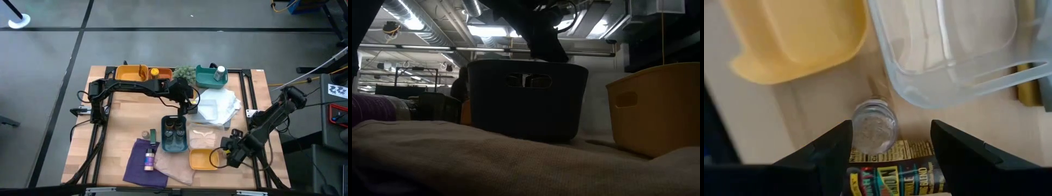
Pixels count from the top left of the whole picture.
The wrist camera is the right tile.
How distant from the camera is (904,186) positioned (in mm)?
150

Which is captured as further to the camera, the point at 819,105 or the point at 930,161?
the point at 819,105

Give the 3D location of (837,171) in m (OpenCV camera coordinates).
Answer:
(-0.015, 0.028, 0.068)

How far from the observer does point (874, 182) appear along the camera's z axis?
149 millimetres

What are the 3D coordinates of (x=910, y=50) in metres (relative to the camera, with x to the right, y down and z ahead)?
(0.032, -0.047, 0.174)

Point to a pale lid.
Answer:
(874, 127)

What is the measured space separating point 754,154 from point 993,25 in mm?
287

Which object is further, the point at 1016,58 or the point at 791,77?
the point at 1016,58

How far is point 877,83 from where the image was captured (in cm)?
18.1

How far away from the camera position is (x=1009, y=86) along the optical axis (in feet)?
0.57

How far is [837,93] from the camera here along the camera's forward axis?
185 mm

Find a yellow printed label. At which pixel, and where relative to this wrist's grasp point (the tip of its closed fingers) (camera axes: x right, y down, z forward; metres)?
(893, 174), offset (0.003, 0.046, 0.041)

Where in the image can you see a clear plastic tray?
(960, 54)

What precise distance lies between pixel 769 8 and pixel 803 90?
0.08 m

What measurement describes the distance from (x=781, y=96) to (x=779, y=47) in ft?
0.17

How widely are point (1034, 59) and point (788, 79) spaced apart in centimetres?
20.7

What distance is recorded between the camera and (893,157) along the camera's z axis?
0.16 metres

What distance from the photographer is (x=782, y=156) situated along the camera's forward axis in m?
0.20

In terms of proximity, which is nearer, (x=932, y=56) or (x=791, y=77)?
(x=791, y=77)

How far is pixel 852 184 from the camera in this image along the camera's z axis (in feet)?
0.49
